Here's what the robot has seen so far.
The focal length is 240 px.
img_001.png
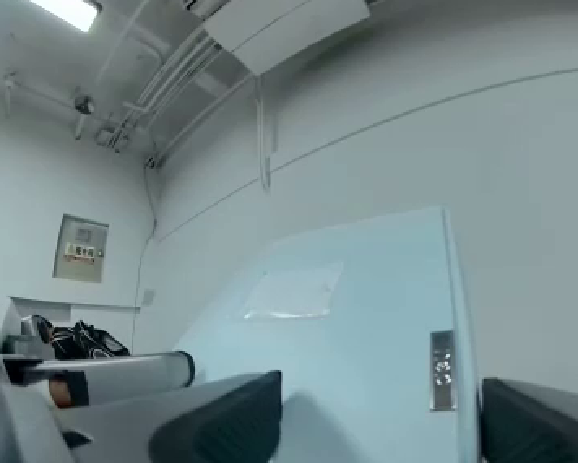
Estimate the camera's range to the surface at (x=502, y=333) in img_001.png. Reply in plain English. The depth of the surface at (x=502, y=333) in img_001.png is 0.55 metres.
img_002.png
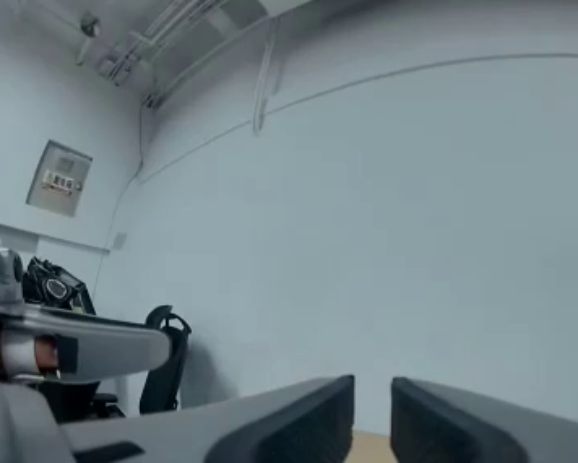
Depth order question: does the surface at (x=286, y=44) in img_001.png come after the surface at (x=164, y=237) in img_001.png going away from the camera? No.
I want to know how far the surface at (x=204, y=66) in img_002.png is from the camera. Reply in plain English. Seen from the camera, the surface at (x=204, y=66) in img_002.png lies at a depth of 2.17 metres.
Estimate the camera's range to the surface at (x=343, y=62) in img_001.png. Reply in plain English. The surface at (x=343, y=62) in img_001.png sits 1.50 metres from the camera.
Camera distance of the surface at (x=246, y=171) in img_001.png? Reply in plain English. The surface at (x=246, y=171) in img_001.png appears at a camera distance of 1.77 metres.
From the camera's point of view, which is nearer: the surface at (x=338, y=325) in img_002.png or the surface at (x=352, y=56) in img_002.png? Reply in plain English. From the camera's viewpoint, the closer of the surface at (x=338, y=325) in img_002.png and the surface at (x=352, y=56) in img_002.png is the surface at (x=338, y=325) in img_002.png.
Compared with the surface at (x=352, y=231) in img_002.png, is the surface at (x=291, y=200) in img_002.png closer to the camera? No.
